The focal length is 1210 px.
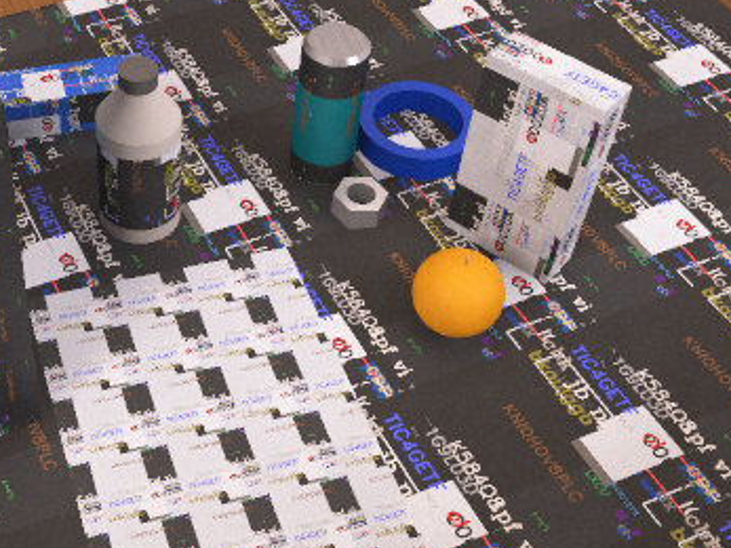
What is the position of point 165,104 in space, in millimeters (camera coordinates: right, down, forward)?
(-146, -125, 882)

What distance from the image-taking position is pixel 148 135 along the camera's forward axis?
34.44 inches

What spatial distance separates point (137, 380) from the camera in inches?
34.03

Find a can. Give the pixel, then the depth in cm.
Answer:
[329,102], 94.8 cm

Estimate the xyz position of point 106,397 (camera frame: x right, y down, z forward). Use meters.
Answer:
(-0.183, 0.088, 0.851)

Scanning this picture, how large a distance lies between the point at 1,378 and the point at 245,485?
0.586ft

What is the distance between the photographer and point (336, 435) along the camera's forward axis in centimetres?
85.8

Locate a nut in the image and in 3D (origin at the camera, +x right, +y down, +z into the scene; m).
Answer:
[363, 194], at (-0.003, -0.065, 1.008)

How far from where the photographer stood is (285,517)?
2.654 ft

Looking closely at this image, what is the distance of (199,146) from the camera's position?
40.76 inches

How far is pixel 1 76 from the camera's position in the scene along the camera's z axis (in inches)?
39.59

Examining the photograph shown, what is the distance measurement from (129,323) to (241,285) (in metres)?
0.093

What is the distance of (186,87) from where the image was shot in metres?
1.085

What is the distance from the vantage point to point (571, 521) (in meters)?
0.840

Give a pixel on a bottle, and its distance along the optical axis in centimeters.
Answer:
(137,154), 88.1 centimeters

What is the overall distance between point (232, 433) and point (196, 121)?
12.87 inches
